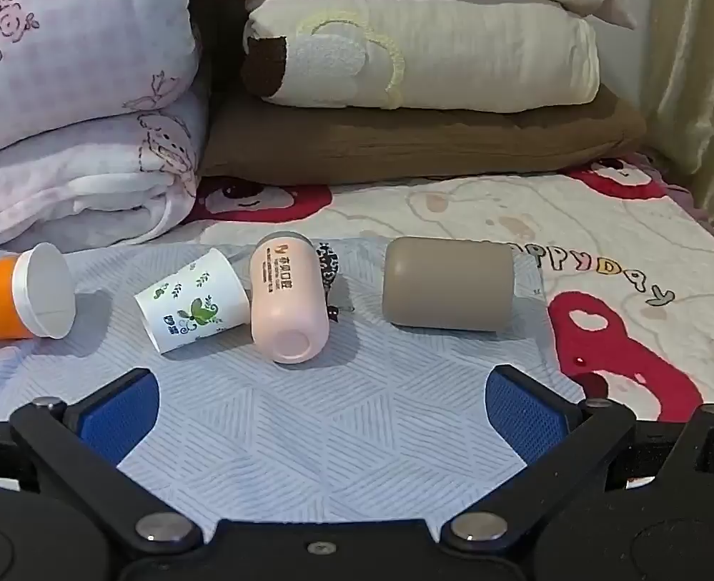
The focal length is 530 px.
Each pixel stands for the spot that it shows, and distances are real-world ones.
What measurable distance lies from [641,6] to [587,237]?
88.8 cm

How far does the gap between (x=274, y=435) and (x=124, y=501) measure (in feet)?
1.025

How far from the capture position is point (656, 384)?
437 mm

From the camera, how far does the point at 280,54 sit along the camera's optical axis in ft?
1.851

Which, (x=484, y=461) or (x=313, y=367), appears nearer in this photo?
(x=484, y=461)

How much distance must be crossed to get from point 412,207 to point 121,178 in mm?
350

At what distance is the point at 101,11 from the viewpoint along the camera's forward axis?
41.8 centimetres

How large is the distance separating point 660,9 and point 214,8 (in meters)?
1.055

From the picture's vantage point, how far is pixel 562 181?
717 mm

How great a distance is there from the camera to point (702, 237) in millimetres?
624

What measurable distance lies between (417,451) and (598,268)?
1.145 ft

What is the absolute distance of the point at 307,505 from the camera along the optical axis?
0.322m

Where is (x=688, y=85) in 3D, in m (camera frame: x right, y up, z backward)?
(0.772, 0.449, -0.985)

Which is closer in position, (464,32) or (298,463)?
(298,463)

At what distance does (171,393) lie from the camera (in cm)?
38.7

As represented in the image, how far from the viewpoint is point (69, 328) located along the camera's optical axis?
0.428 metres

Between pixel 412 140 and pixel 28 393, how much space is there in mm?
532

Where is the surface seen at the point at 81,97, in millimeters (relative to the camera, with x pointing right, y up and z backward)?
(-281, 195, -469)

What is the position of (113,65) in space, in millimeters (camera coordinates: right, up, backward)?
(-241, 222, -456)

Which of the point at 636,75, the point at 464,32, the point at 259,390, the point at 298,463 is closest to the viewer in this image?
the point at 298,463

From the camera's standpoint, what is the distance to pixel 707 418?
0.078m

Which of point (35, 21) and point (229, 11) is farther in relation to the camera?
point (229, 11)

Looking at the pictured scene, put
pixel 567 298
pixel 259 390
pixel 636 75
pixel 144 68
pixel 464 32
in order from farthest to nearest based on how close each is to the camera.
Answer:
pixel 636 75
pixel 464 32
pixel 567 298
pixel 144 68
pixel 259 390
